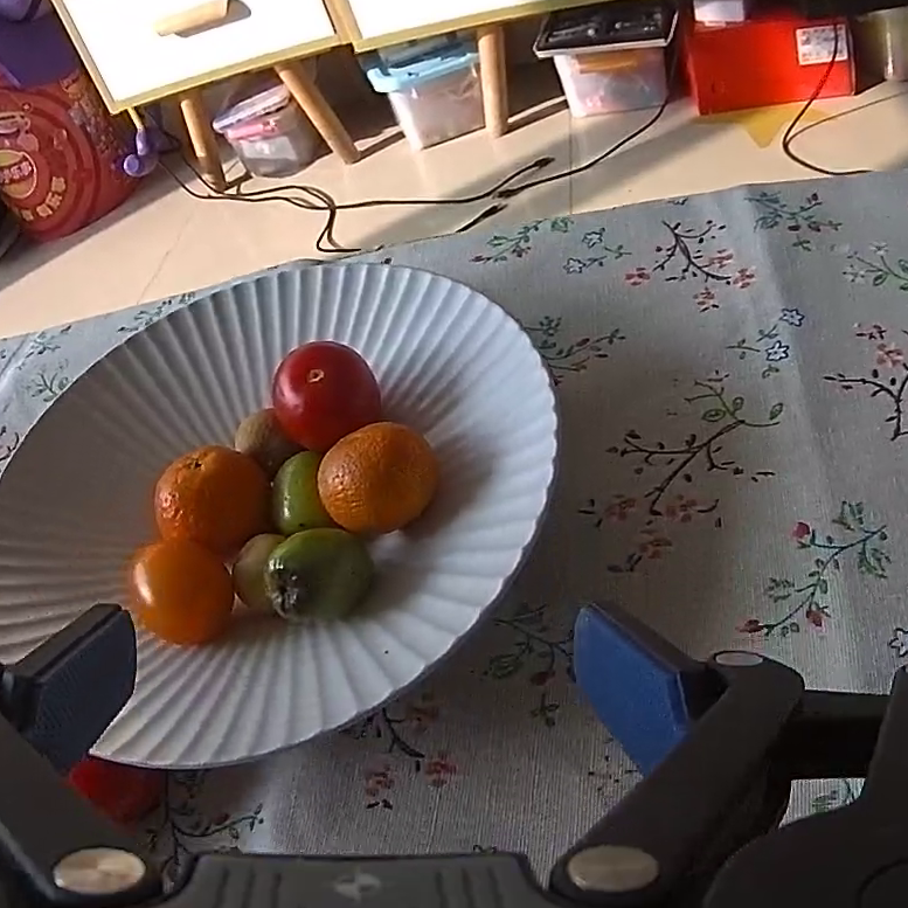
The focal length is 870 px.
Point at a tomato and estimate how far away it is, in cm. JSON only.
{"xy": [325, 393], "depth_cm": 28.2}
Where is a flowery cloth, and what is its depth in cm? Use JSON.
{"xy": [871, 424], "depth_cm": 24.3}
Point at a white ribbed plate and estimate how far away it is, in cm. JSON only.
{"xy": [71, 504], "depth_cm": 31.2}
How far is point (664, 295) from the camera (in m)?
0.32
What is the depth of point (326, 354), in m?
0.29
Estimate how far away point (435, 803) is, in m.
0.21
